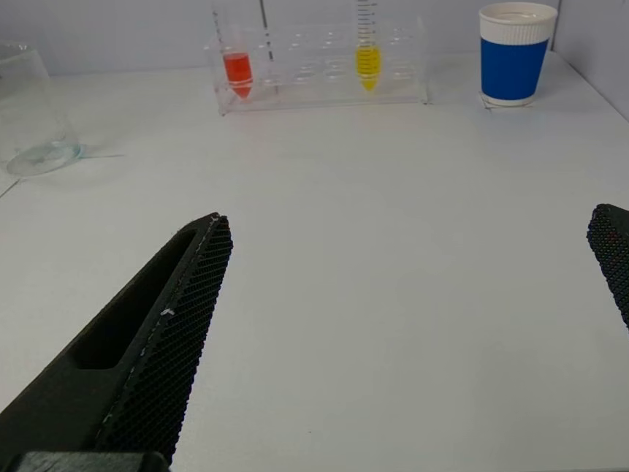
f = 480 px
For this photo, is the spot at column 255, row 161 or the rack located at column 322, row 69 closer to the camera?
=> The spot at column 255, row 161.
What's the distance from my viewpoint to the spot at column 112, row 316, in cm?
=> 9.1 cm.
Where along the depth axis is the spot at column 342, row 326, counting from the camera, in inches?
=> 11.2 in, roughly.
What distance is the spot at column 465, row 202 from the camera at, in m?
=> Approximately 0.371 m.
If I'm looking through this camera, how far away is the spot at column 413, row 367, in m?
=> It's roughly 0.255 m from the lens.
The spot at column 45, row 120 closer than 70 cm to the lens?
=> Yes
